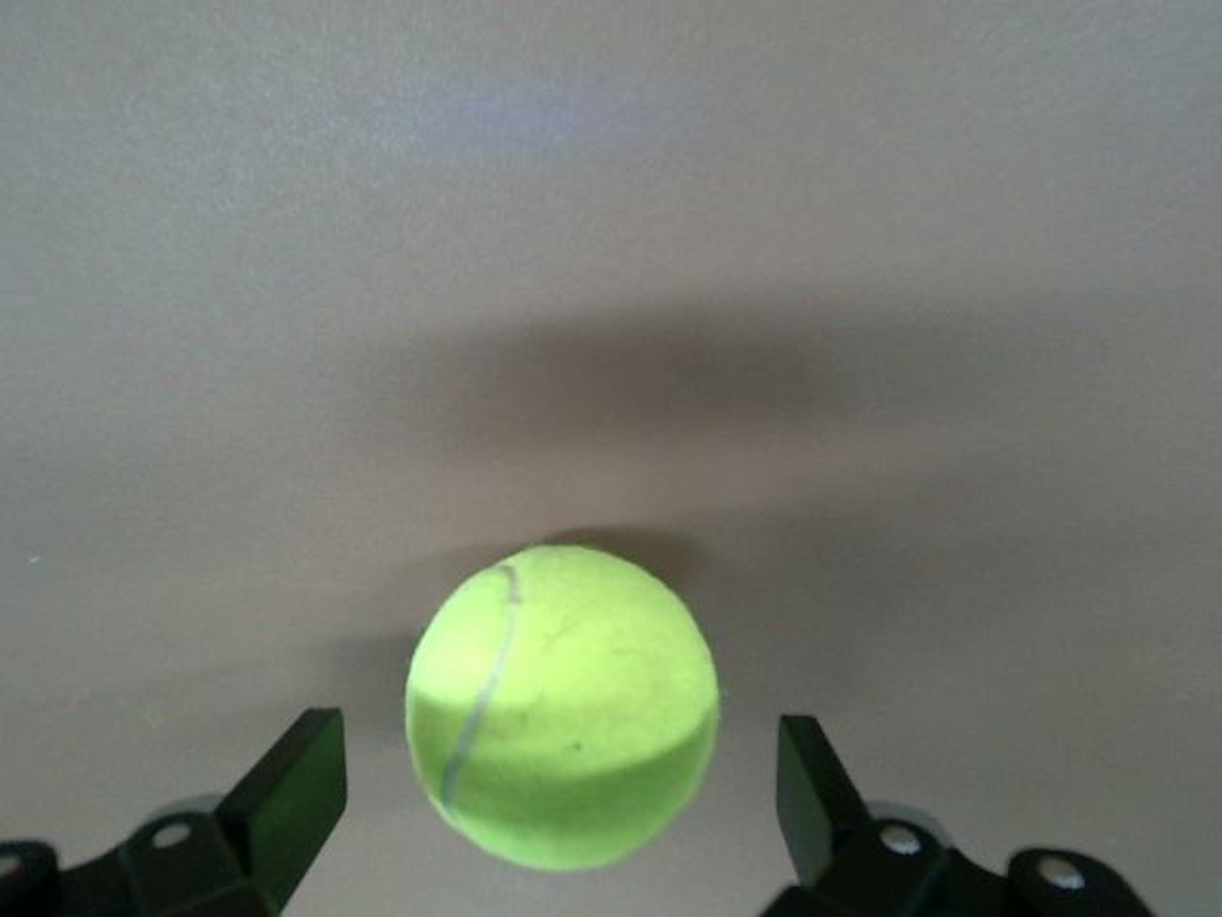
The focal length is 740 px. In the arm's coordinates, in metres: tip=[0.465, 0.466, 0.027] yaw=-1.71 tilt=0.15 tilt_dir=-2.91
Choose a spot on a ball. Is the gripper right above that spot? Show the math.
Ball: at (562, 705)
Spot straight below the gripper: (567, 730)
Offset right in the picture ≈ -0.001 m
Offset up in the picture ≈ 0.020 m
Picture right, in the arm's axes = (cos(yaw), sin(yaw)) = (cos(-1.71), sin(-1.71)) = (-0.139, -0.990)
Picture up, in the arm's axes = (-sin(yaw), cos(yaw)) = (0.990, -0.139)
Move = offset right × picture right + offset up × picture up = -0.001 × (-0.139, -0.990) + 0.020 × (0.990, -0.139) = (0.020, -0.002) m
New position = tip + move = (0.465, 0.466) + (0.020, -0.002) = (0.485, 0.464) m
Distance to move = √(0.020² + (-0.002)²) = 0.02010 m
Lined up (within 0.02 m)? 0.02010 ≥ 0.02, so no
